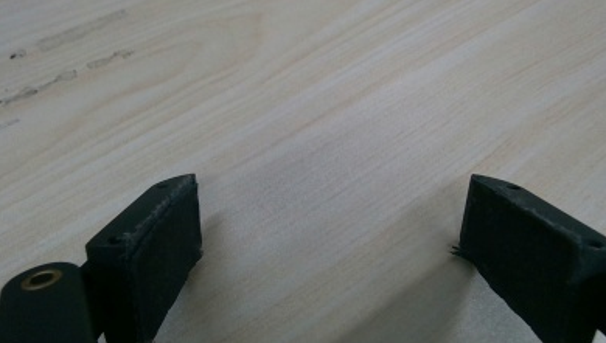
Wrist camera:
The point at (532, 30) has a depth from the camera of 148 millimetres.
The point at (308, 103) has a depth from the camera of 128 millimetres.
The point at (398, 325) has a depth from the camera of 93 millimetres.
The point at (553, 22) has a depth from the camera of 150 millimetres.
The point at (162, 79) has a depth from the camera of 133 millimetres.
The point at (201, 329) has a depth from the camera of 92 millimetres.
